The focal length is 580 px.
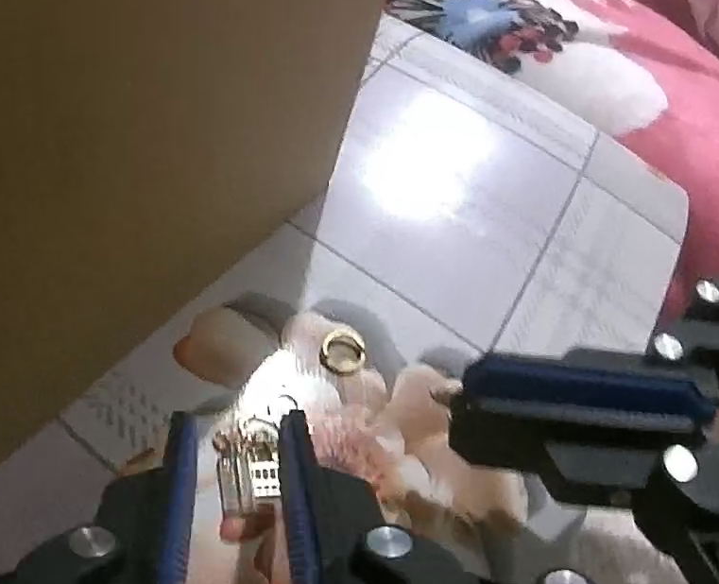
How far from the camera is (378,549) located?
0.07 m

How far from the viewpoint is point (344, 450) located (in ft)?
0.48

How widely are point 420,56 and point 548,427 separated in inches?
7.57

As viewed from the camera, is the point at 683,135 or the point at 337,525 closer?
the point at 337,525

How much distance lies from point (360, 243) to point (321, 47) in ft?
0.24

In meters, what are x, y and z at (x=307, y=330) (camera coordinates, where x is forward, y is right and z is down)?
(0.167, -0.015, 0.011)

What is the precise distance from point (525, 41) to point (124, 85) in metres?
0.27

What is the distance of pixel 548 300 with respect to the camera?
0.20 meters

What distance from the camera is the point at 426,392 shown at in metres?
0.17

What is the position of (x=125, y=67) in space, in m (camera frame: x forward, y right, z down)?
(0.076, -0.033, -0.034)

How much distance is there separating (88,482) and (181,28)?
10.2 centimetres

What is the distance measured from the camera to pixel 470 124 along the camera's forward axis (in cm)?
23.4

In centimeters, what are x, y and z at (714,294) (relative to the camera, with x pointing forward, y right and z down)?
(13.1, 9.4, 0.0)

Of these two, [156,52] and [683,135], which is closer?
[156,52]

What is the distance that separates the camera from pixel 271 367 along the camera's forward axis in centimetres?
15.6

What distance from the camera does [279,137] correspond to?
0.14 meters

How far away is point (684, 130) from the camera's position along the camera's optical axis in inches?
11.10

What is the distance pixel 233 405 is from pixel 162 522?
6.5cm

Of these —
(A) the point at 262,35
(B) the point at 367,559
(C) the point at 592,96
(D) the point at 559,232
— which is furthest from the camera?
(C) the point at 592,96

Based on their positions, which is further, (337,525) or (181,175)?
(181,175)

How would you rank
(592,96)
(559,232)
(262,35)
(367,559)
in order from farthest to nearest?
1. (592,96)
2. (559,232)
3. (262,35)
4. (367,559)

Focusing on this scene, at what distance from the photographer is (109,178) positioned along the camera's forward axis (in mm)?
90

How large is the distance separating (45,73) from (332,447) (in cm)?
11.3
